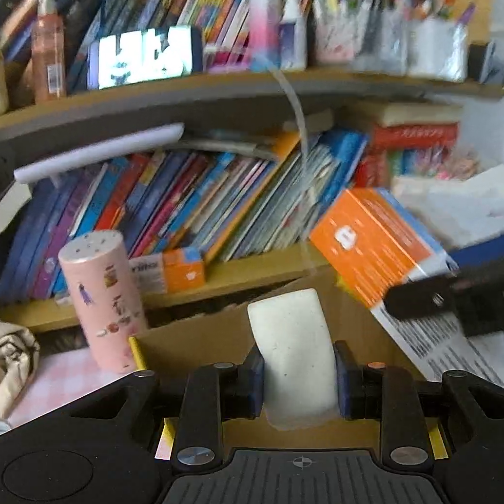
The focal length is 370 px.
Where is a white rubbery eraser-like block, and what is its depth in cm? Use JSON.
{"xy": [293, 354], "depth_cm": 12.9}
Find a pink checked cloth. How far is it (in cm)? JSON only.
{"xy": [59, 388], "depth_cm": 37.3}
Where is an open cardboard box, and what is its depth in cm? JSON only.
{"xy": [201, 339], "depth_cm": 32.0}
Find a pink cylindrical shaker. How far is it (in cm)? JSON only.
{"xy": [103, 300], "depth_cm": 36.1}
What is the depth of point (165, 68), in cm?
39.2
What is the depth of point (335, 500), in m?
0.049
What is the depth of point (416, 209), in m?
0.518
